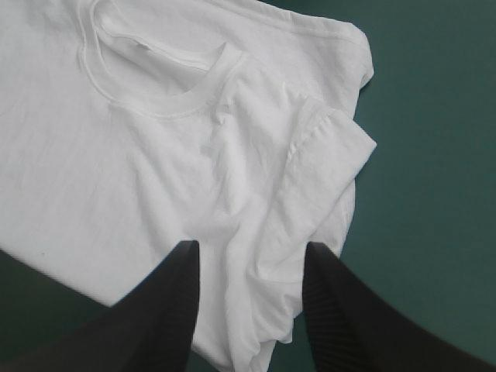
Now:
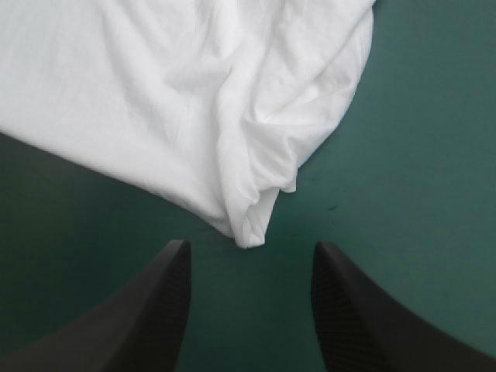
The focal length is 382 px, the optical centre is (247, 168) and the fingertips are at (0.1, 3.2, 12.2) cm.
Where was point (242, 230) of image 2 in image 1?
out of view
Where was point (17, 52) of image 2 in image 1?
[63, 200]
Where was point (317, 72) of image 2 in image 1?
[309, 234]
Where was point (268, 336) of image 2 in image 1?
out of view
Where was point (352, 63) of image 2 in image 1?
[338, 226]
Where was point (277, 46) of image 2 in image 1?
[277, 207]
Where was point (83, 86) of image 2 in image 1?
[115, 232]
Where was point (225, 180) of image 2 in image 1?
[231, 331]
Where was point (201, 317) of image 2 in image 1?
out of view
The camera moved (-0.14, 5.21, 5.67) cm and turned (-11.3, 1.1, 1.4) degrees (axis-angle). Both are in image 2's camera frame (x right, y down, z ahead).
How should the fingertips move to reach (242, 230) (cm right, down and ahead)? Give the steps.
In image 1: out of view, so can't triangulate
Depth ≈ 23.1 cm
Right of the camera = (x − centre x) × depth / focal length = (242 − 247) × 23.1 / 382 = -0.3 cm
Down from the camera = (y − centre y) × depth / focal length = (230 − 168) × 23.1 / 382 = 3.7 cm
Offset = (right, down, depth) − fingertips = (-0.3, 3.7, 23.1) − (0.1, 3.2, 12.2) = (-0.4, 0.5, 10.9) cm
Between the fingers? no
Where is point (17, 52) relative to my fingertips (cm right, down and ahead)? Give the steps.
In image 1: (63, 200)
Lens distortion: small
Corrected for the turn = (63, 200) rotated by (11.3, -1.1, -1.4) degrees = (53, 129)
Parallax in y = 129 − 52 = 77 px
Pixels from centre = 129 − 168 = -39 px
Depth = (focal length × move down − pixels from centre × move ahead) / parallax = (382 × 5.21 − (-39) × 5.67) / 77 = (1990.22 − (-221.13)) / 77 = 2211.35 / 77 = 28.7 cm
Right of the camera ≈ -17.1 cm
Down from the camera ≈ -8.6 cm
Offset = (right, down, depth) − fingertips = (-17.1, -8.6, 28.7) − (0.1, 3.2, 12.2) = (-17.2, -11.8, 16.5) cm
Between the fingers? no
